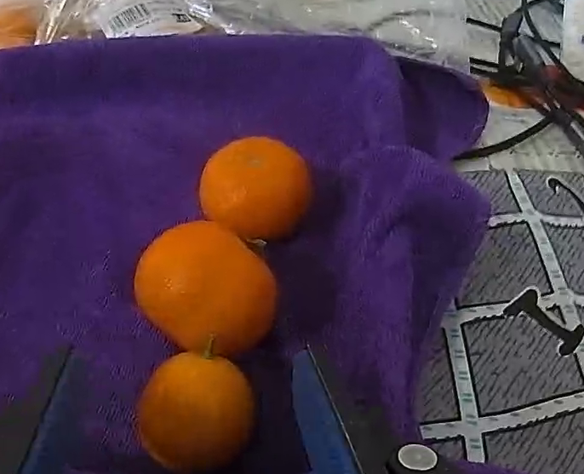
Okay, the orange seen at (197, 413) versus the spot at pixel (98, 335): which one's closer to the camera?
Measured from the camera, the closer of the orange seen at (197, 413) and the spot at pixel (98, 335) is the orange seen at (197, 413).
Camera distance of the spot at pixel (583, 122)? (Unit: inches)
The distance from the camera to the spot at pixel (583, 122) is 9in.
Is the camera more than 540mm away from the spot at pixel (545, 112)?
no
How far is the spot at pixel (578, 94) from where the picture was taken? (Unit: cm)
Looking through the camera, the spot at pixel (578, 94) is about 26cm away.
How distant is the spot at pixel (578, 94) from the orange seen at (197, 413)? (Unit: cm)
The direct distance between the orange seen at (197, 413) and the spot at pixel (578, 94) works out to 26cm.
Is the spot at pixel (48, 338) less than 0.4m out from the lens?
yes
